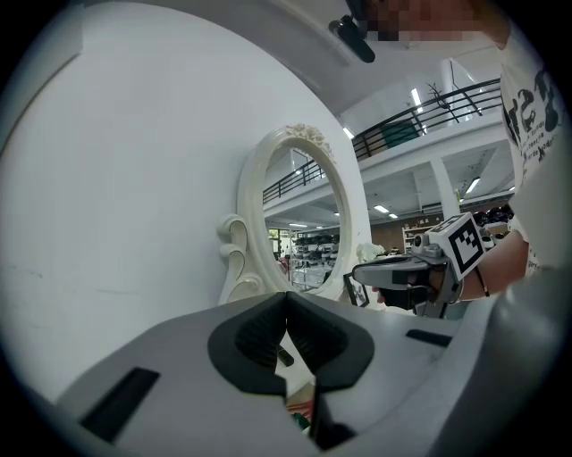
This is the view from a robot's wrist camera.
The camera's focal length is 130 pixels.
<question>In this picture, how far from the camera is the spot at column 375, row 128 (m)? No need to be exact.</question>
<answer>2.54 m</answer>
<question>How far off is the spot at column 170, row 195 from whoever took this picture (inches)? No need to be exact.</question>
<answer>10 in</answer>
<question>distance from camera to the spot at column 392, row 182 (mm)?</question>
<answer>2847 mm</answer>
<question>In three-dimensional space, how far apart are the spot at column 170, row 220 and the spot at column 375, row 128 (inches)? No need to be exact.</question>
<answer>164 in</answer>
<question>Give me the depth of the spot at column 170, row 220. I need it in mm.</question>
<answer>249 mm</answer>
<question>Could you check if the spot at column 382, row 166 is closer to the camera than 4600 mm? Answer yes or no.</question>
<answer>yes</answer>
